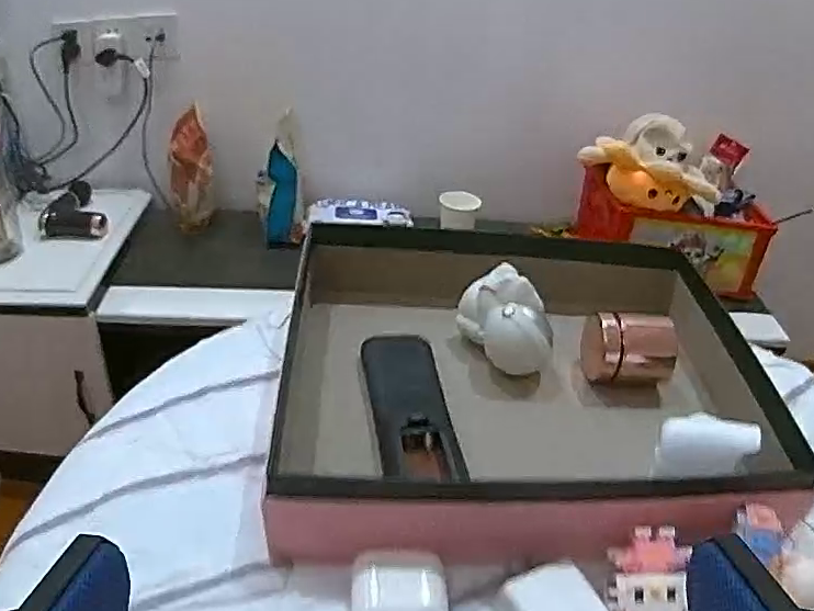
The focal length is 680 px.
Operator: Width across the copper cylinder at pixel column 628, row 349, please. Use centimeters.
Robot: around 4.5 centimeters
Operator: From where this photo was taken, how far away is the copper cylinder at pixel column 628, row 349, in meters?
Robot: around 0.416 meters
